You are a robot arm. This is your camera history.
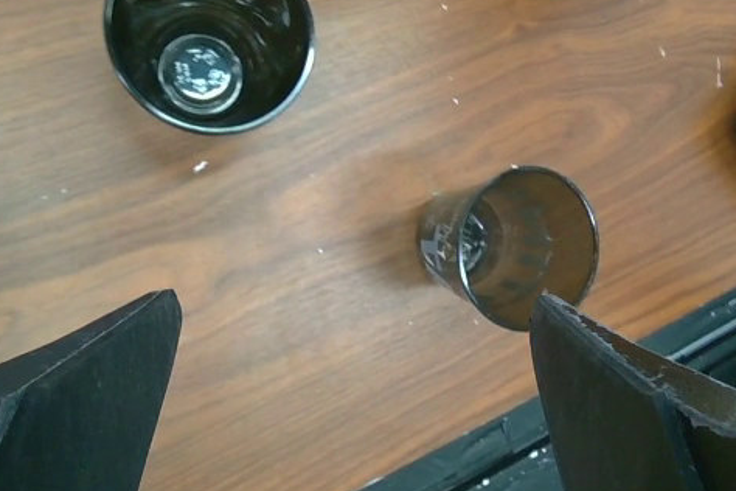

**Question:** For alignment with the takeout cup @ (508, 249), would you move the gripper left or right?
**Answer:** right

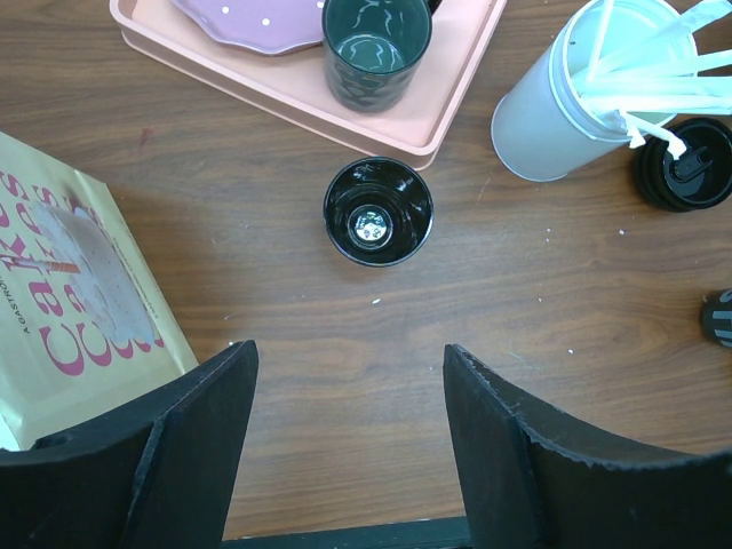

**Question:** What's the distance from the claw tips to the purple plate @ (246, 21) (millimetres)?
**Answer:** 405 millimetres

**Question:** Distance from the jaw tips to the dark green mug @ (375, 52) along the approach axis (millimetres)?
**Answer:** 369 millimetres

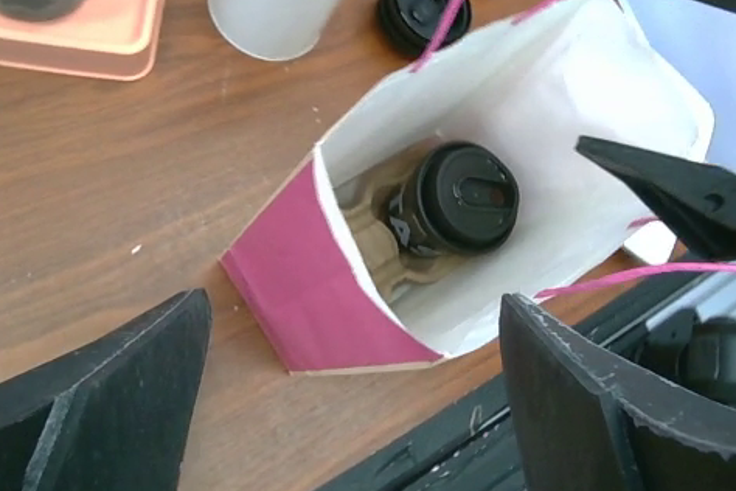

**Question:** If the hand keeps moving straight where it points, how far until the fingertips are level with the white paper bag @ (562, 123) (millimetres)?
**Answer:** 236 millimetres

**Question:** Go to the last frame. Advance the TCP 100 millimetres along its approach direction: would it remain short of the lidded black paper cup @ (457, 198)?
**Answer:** yes

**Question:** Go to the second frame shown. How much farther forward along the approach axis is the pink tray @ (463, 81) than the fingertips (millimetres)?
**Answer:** 350 millimetres

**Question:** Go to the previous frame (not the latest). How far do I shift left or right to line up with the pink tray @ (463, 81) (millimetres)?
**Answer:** 99 millimetres right

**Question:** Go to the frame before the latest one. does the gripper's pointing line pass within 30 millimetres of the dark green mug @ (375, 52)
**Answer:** no

